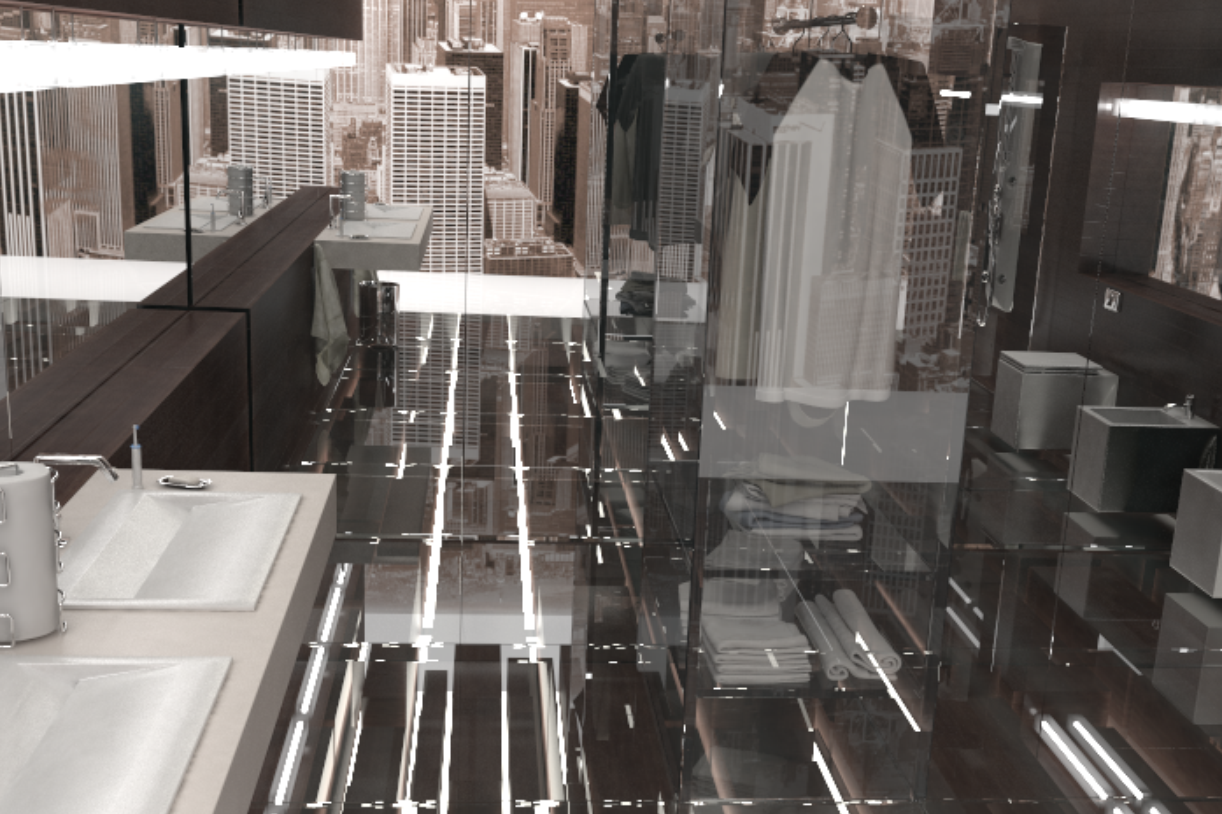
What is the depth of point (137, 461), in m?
3.104
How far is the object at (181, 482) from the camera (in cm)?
317.2
